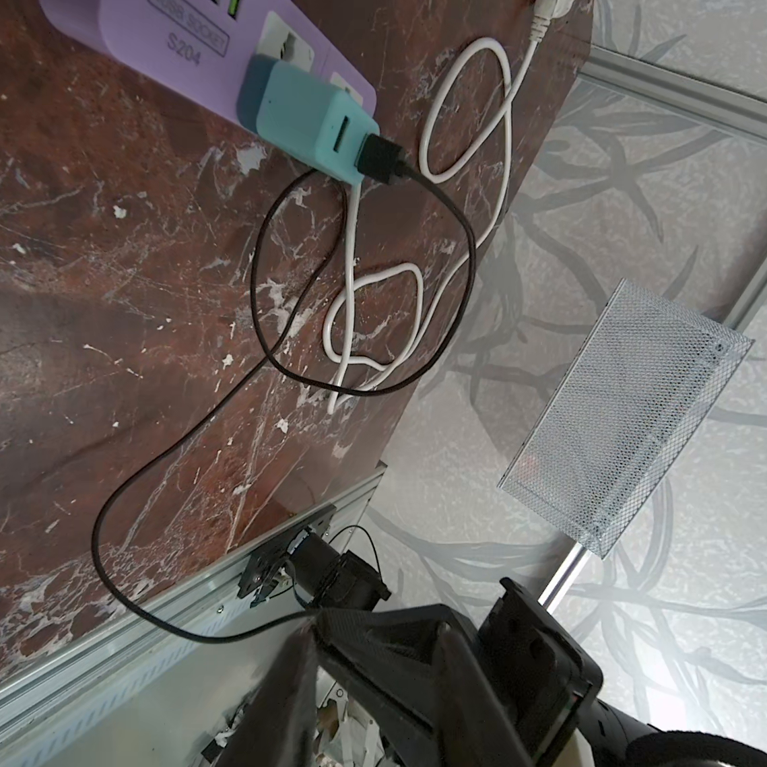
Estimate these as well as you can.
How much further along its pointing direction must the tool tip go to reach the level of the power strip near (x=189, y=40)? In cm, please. 13.1cm
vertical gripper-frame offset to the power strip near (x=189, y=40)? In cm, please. up by 12.1cm
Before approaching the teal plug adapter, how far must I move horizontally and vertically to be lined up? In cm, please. left by 2.9cm, then up by 10.2cm
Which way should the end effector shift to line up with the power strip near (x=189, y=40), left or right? left
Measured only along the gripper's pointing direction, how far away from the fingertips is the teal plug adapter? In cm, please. 13.8cm
